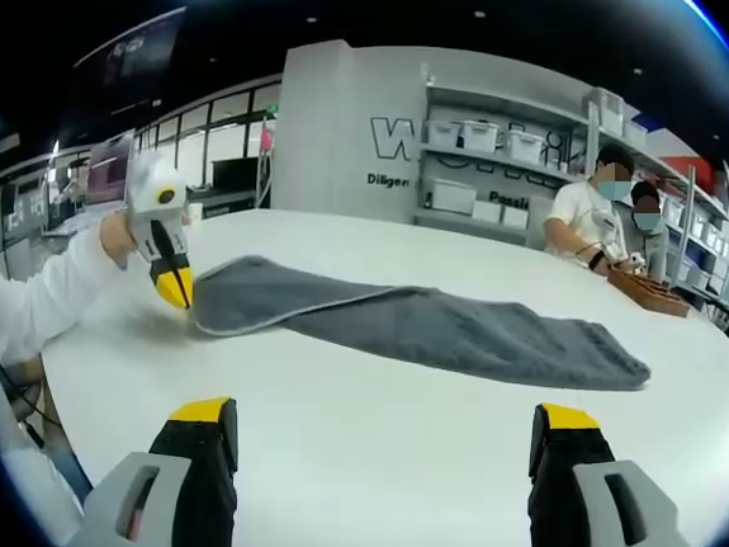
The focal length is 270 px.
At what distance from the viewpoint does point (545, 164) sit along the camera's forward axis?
2150 millimetres

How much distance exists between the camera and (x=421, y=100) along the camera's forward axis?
235.6 cm

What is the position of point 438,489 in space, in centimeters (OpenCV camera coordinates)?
(5.0, 15.1, 13.8)

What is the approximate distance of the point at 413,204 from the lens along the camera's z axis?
107.08 inches

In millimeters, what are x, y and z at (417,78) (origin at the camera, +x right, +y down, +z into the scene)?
(540, -2096, 2269)

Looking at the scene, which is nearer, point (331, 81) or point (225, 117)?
point (331, 81)

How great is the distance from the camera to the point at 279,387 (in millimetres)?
229

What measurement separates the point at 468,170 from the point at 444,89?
91.6 cm

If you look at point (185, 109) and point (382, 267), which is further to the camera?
point (185, 109)

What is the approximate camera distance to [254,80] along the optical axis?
2975 mm

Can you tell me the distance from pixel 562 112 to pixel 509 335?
7.621 ft

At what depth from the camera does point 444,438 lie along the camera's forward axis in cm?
18.4

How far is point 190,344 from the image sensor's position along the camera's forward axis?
265mm

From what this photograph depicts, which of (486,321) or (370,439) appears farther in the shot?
(486,321)

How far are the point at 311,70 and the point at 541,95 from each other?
8.451ft

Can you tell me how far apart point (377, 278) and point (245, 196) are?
110.69 inches

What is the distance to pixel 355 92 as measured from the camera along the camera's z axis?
8.108 ft

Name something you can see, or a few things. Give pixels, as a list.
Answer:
- wooden tray [647, 291]
